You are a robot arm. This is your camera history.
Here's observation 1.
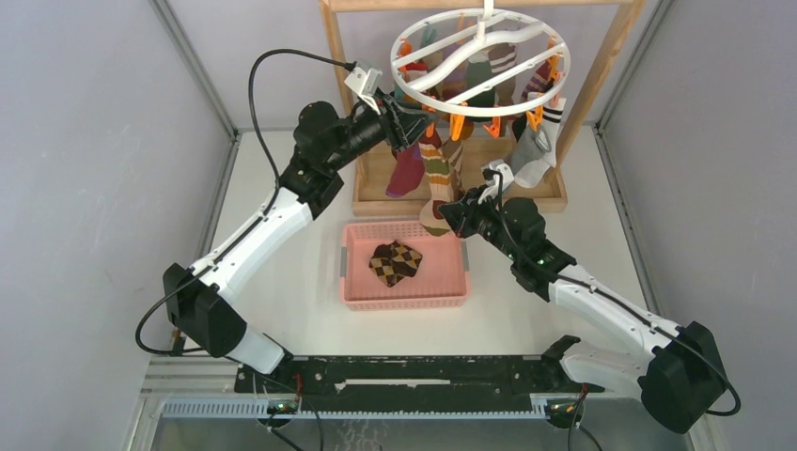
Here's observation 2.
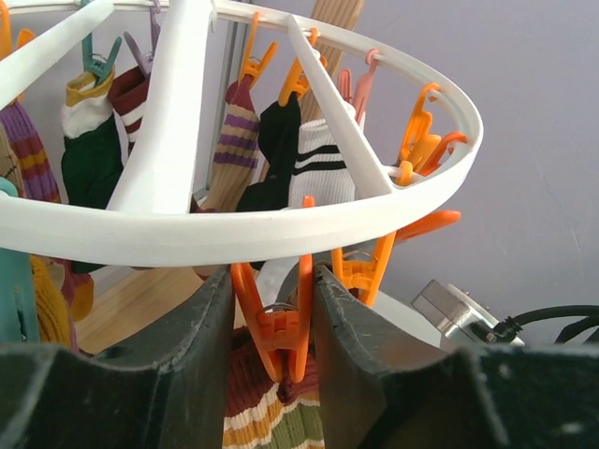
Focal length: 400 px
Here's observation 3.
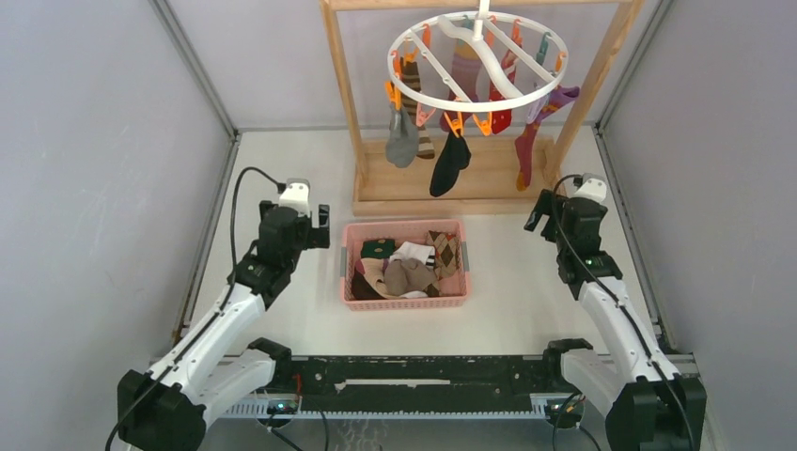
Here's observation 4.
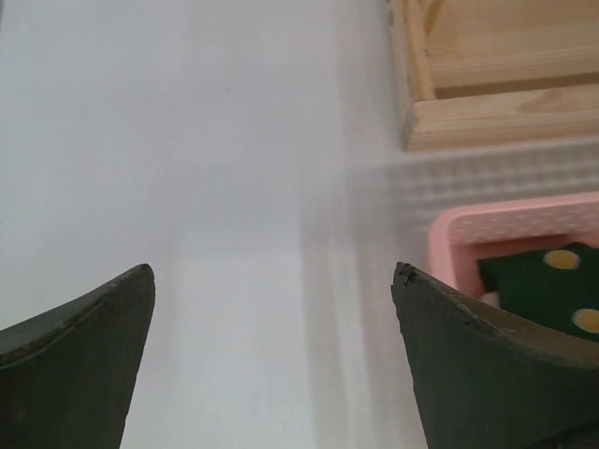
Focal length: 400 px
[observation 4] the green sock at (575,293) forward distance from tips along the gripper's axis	0.035 metres
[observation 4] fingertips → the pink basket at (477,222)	0.150 metres
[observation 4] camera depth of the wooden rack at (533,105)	0.266 metres
